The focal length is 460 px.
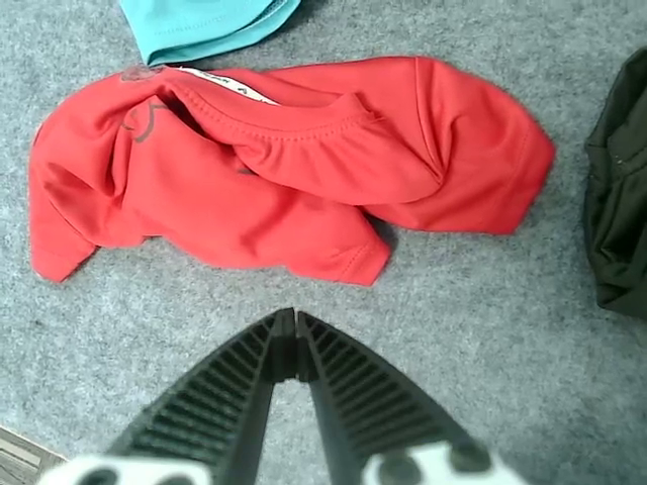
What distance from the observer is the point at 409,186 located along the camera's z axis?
230mm

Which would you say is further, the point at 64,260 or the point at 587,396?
the point at 64,260

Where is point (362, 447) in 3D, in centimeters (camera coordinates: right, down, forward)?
(0.7, 3.6, 8.1)

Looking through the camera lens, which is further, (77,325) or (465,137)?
(77,325)

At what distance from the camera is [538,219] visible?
242 millimetres

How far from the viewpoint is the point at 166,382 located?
28.2cm

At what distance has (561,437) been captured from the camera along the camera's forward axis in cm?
25.0

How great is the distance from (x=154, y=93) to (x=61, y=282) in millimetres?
150

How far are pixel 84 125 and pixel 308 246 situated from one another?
130mm

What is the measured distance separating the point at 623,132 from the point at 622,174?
0.066ft

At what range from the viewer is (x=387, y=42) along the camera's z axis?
0.252 meters

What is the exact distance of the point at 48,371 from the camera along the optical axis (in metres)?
0.299

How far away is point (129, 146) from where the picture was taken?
0.771 feet

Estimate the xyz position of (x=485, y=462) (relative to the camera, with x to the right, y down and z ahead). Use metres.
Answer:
(0.027, 0.035, 0.074)

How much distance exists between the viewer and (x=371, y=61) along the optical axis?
237 mm

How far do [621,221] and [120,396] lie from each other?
0.300 m

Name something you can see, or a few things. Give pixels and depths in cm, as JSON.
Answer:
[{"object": "red shirt", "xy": [254, 172], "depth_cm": 22.9}]

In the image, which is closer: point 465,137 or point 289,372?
point 289,372
